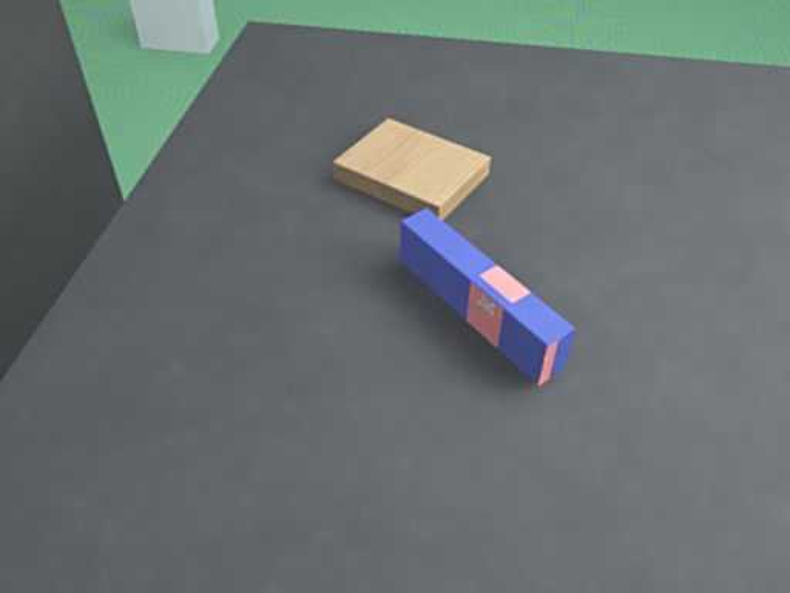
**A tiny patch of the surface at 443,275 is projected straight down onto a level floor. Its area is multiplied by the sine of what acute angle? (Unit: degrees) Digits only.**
0

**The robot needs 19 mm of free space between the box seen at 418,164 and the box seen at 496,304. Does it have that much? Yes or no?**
Yes.

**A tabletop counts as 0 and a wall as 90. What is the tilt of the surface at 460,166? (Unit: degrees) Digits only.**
0

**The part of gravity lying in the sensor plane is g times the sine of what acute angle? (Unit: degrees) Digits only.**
44

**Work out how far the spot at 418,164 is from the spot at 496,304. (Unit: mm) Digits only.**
177

